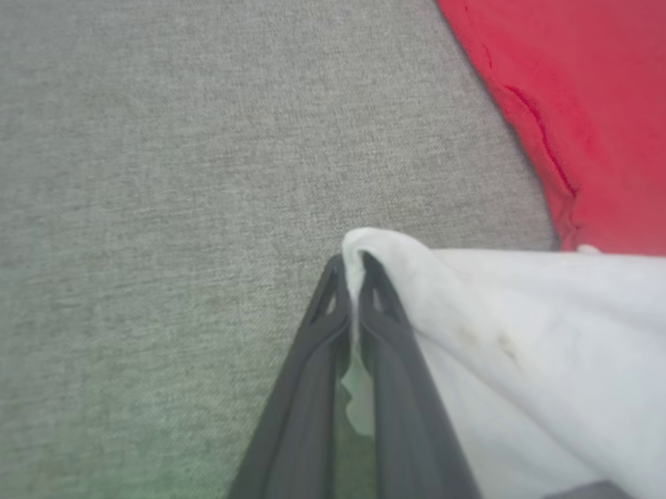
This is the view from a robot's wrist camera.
<question>Please compute the straight-line distance between the spot at <625, 5> and the spot at <223, 35>. Use m.</question>
<answer>0.191</answer>
<question>Can you see the garment? Reply YES or NO.</question>
<answer>YES.</answer>
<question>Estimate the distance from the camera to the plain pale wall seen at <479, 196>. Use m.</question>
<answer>Not in this picture.</answer>
<question>Estimate the real-world distance between the spot at <611, 20> and the spot at <46, 360>. Use m.</question>
<answer>0.250</answer>
